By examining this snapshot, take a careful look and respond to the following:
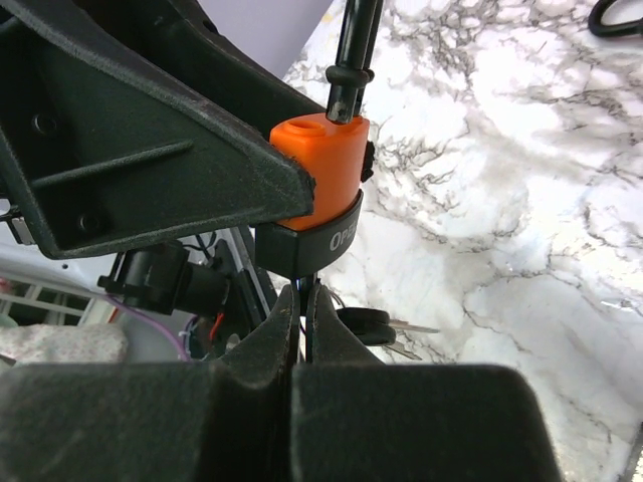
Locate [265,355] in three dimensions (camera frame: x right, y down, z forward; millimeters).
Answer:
(-12, 24, 83)

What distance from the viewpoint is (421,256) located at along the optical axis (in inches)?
12.46

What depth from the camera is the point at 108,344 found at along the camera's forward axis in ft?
2.33

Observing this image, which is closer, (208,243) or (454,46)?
(454,46)

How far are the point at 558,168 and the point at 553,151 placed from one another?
1.4 cm

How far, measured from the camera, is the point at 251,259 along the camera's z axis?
51.8 centimetres

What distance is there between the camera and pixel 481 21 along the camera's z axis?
35.4 centimetres

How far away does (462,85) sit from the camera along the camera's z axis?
0.34 m

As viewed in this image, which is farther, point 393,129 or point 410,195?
point 393,129

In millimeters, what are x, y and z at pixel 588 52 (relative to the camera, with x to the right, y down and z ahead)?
(182, -132, 269)

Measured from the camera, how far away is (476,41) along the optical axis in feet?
1.15

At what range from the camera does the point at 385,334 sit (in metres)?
0.16

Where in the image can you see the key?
[304,281]

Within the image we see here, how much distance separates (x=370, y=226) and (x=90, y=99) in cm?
28.7

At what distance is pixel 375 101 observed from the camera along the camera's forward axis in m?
0.43

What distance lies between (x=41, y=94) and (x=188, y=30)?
58 millimetres

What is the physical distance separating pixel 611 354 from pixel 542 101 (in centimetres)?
17.9

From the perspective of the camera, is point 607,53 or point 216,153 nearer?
point 216,153
